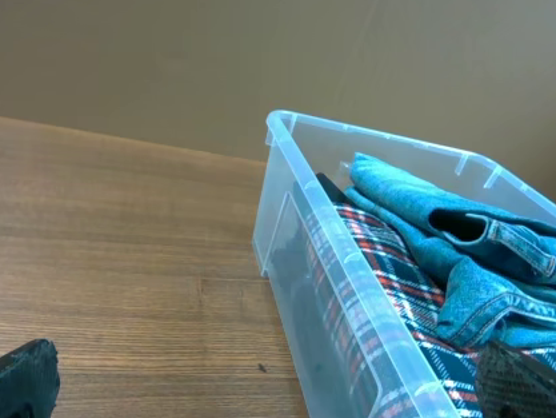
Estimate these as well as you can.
State the distance between the gripper fingertips and the container located at x=356, y=307. Tell me briefly.
Looks like 13.1 cm.
